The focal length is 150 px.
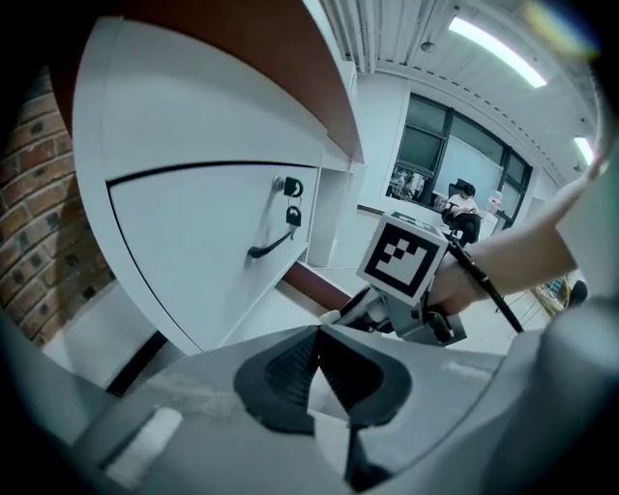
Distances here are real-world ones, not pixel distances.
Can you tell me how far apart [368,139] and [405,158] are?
2.890 feet

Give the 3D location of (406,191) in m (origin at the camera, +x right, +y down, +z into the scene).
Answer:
(1.853, -1.203, 2.504)

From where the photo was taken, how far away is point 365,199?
2.499 m

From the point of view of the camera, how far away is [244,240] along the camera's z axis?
133mm

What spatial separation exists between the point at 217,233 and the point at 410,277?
170mm

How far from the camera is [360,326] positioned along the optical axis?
0.543 ft

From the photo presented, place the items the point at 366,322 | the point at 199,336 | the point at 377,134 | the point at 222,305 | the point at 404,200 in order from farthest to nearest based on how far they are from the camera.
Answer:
the point at 404,200
the point at 377,134
the point at 366,322
the point at 222,305
the point at 199,336

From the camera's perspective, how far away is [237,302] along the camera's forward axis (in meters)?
0.150

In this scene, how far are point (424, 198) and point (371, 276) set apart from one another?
3.310 m

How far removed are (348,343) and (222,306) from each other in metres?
0.122

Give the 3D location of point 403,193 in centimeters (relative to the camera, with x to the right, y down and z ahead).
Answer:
(179.9, -116.7, 253.5)

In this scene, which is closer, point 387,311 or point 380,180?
point 387,311

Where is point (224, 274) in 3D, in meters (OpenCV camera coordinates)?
(-0.080, 0.020, 0.120)

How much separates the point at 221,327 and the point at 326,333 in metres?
0.116

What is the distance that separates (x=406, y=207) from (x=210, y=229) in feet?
9.951

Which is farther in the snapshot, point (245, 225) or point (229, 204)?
point (245, 225)

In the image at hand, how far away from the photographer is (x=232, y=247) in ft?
0.395

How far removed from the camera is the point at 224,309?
5.15 inches

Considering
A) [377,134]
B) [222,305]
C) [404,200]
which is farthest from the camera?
[404,200]

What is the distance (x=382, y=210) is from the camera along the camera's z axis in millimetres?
2523

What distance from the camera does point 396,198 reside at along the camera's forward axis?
243.5cm

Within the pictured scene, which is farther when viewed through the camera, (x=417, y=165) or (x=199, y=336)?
(x=417, y=165)

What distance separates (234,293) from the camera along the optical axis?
141mm
